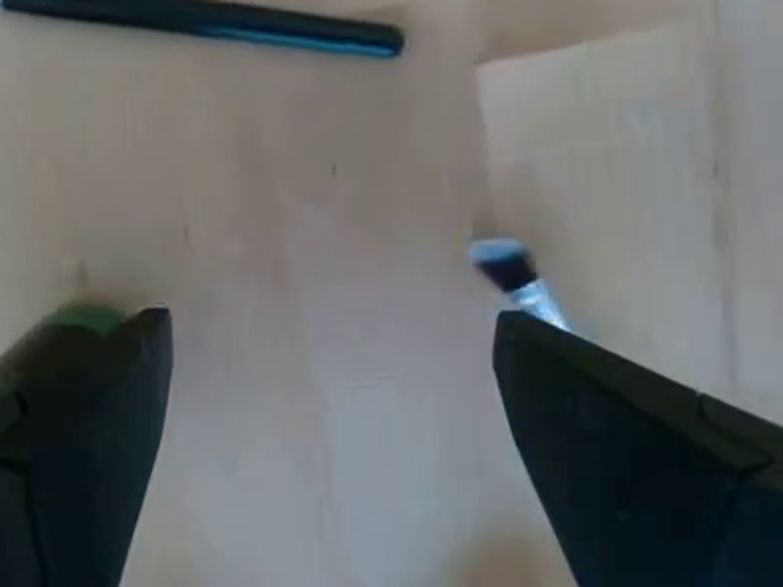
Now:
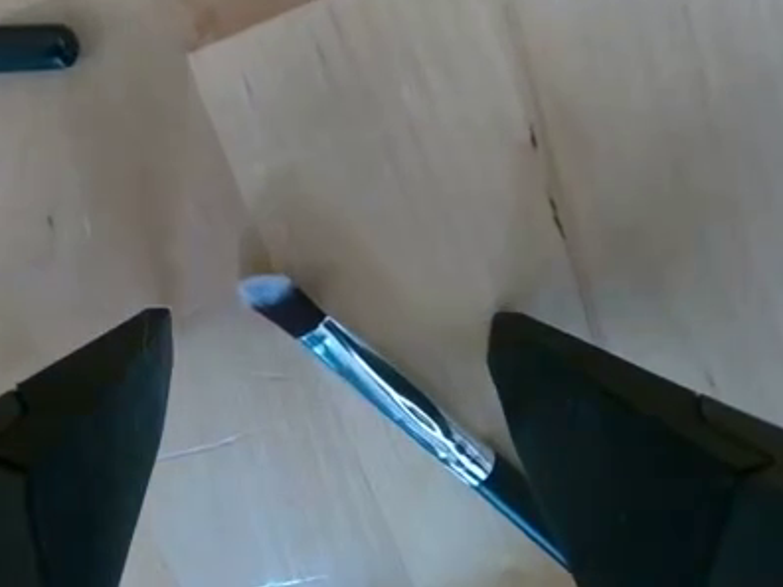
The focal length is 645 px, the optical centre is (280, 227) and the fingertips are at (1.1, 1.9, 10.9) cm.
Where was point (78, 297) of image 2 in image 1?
[332, 233]
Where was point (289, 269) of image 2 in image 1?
[519, 237]
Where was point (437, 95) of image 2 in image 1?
[653, 126]
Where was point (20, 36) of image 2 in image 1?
[363, 30]
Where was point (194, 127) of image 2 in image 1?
[467, 119]
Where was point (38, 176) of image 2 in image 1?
[333, 136]
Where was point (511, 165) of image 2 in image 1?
[694, 186]
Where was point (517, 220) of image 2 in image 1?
[689, 228]
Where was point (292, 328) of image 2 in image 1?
[504, 285]
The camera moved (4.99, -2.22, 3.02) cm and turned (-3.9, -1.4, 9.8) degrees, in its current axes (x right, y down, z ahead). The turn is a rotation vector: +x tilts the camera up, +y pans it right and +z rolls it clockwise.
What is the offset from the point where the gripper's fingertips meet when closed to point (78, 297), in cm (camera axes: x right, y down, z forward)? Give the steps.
In image 1: (332, 233)
Lens distortion: small
With the camera's turn undone = (332, 233) rotated by (3.9, 1.4, -9.8) degrees = (344, 179)
Disparity in x = 344 − 78 = 266 px
Pixels from centre = 344 − 280 = 64 px
Depth = (focal length × move right − pixels from centre × move ahead) ÷ disparity = (645 × 4.99 − 64 × 3.02) ÷ 266 = (3218.55 − 193.28) ÷ 266 = 3025.27 ÷ 266 = 11.4 cm
Right of the camera = (x − centre x) × depth ÷ focal length = (78 − 280) × 11.4 ÷ 645 = -3.6 cm
Down from the camera = (y − centre y) × depth ÷ focal length = (297 − 227) × 11.4 ÷ 645 = 1.2 cm
Offset = (right, down, depth) − fingertips = (-3.6, 1.2, 11.4) − (1.1, 1.9, 10.9) = (-4.7, -0.7, 0.5) cm
Between the fingers? maybe
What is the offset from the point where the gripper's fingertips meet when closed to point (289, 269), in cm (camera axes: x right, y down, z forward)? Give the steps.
In image 1: (519, 237)
Lens distortion: small
With the camera's turn undone = (519, 237) rotated by (3.9, 1.4, -9.8) degrees = (532, 150)
Disparity in x = 532 − 289 = 243 px
Pixels from centre = 532 − 280 = 252 px
Depth = (focal length × move right − pixels from centre × move ahead) ÷ disparity = (645 × 4.99 − 252 × 3.02) ÷ 243 = (3218.55 − 761.04) ÷ 243 = 2457.51 ÷ 243 = 10.1 cm
Right of the camera = (x − centre x) × depth ÷ focal length = (289 − 280) × 10.1 ÷ 645 = 0.1 cm
Down from the camera = (y − centre y) × depth ÷ focal length = (269 − 227) × 10.1 ÷ 645 = 0.7 cm
Offset = (right, down, depth) − fingertips = (0.1, 0.7, 10.1) − (1.1, 1.9, 10.9) = (-1.0, -1.2, -0.8) cm
Between the fingers? maybe
